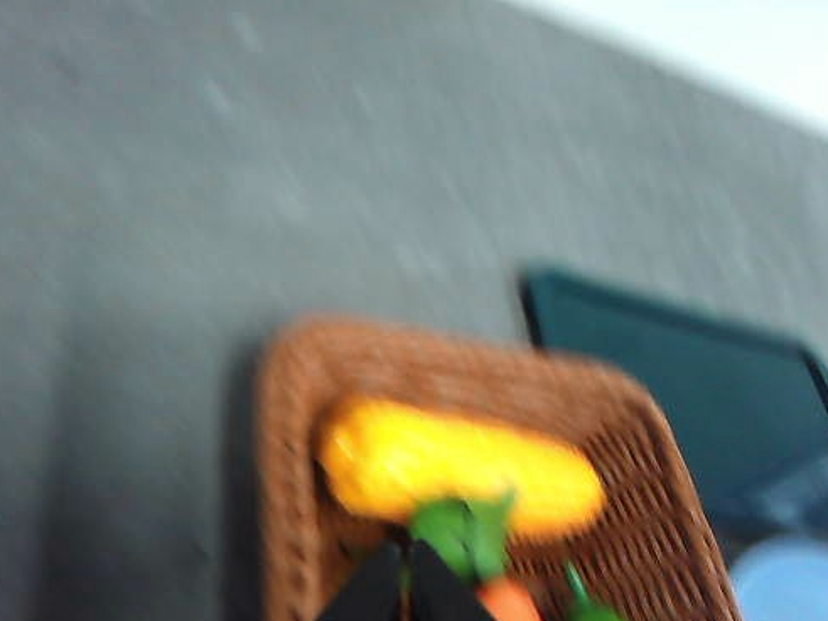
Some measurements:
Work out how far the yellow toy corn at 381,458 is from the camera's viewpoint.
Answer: roughly 28 cm
